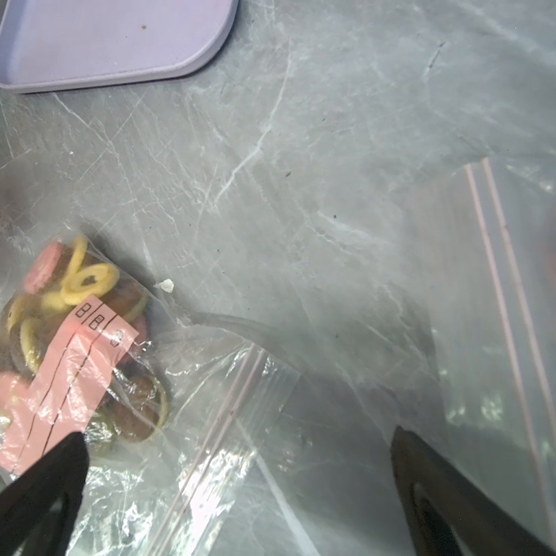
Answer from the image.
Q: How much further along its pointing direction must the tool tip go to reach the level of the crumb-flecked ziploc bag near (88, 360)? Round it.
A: It's 5cm.
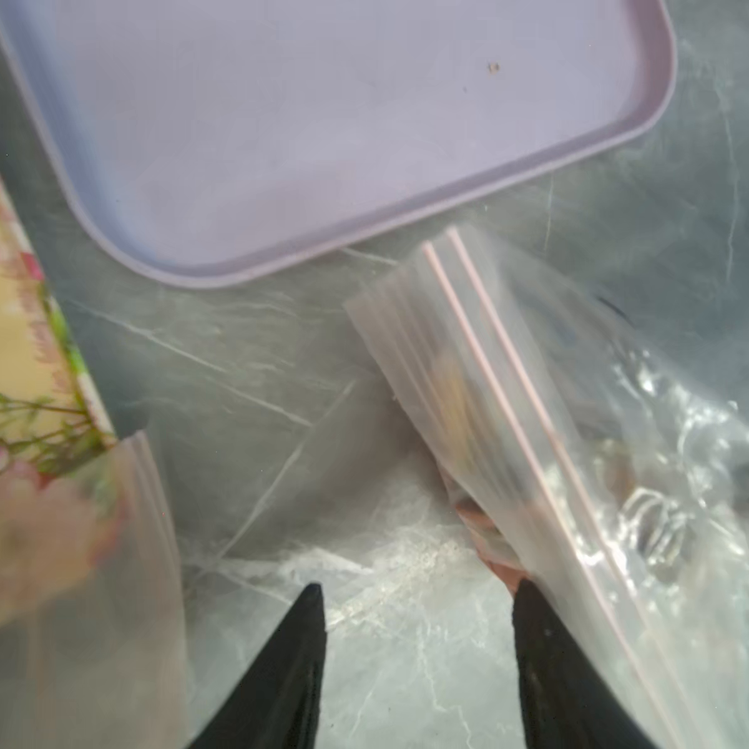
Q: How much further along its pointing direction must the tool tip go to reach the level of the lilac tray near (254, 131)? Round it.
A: It's 9cm.
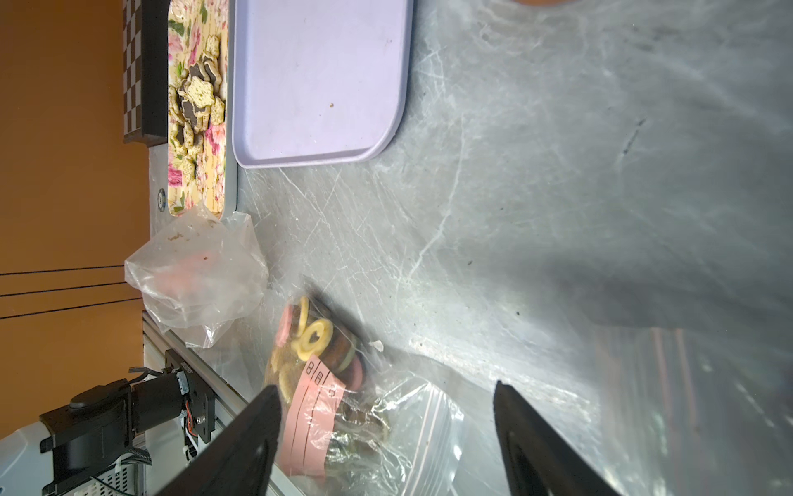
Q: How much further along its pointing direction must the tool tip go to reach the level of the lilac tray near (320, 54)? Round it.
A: It's 20cm.
